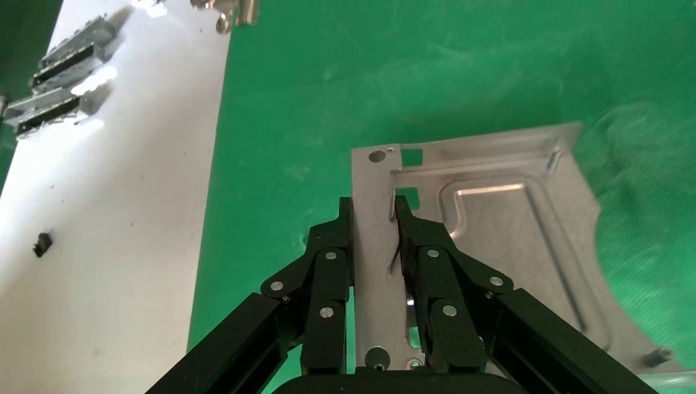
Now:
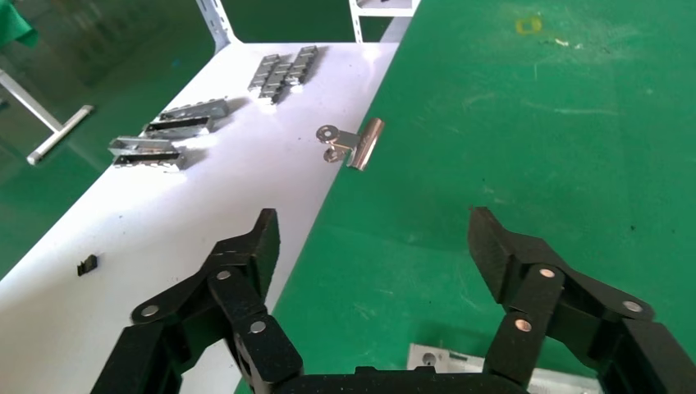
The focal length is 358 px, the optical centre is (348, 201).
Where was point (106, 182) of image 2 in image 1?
[21, 157]
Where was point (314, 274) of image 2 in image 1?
[235, 155]
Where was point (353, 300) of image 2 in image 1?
[282, 164]
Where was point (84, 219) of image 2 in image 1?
[18, 203]
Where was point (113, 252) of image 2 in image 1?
[61, 223]
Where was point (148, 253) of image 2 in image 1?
[94, 209]
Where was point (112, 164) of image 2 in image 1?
[16, 136]
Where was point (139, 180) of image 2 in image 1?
[52, 142]
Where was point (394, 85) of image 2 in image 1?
out of view
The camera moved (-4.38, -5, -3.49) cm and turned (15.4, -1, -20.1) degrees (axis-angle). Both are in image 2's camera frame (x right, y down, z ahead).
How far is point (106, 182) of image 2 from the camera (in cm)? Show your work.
Match in image 1: (21, 157)
Lens distortion: small
With the camera's turn undone = (21, 157) rotated by (-15.4, 1, 20.1) degrees = (61, 148)
Shift in x = 61 − 106 = -45 px
Pixels from centre = 61 − 348 = -287 px
Depth = (focal length × move right − pixels from centre × move ahead) / shift = (358 × (-4.38) − (-287) × (-3.49)) / (-45) = (-1568.04 − 1001.63) / (-45) = -2569.67 / (-45) = 57.1 cm
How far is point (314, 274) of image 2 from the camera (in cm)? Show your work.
Match in image 1: (235, 155)
Lens distortion: small
With the camera's turn undone = (235, 155) rotated by (-15.4, 1, 20.1) degrees = (249, 215)
Shift in x = 249 − 314 = -65 px
Pixels from centre = 249 − 348 = -99 px
Depth = (focal length × move right − pixels from centre × move ahead) / shift = (358 × (-4.38) − (-99) × (-3.49)) / (-65) = (-1568.04 − 345.51) / (-65) = -1913.55 / (-65) = 29.4 cm
